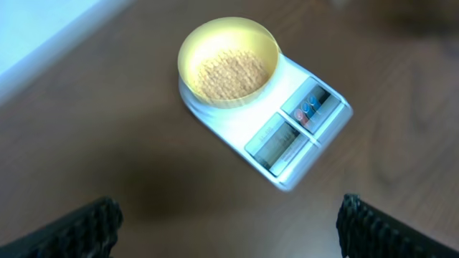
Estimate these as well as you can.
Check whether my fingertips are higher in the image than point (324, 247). Yes.
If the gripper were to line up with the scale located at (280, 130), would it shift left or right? Right, as far as I can tell.
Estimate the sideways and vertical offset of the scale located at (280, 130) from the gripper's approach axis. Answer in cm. Move the gripper 6.2 centimetres to the right and 5.8 centimetres down.
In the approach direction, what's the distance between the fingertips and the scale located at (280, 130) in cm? Roughly 19.4 centimetres.
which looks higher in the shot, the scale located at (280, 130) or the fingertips In the shot, the scale located at (280, 130) appears higher than the fingertips.
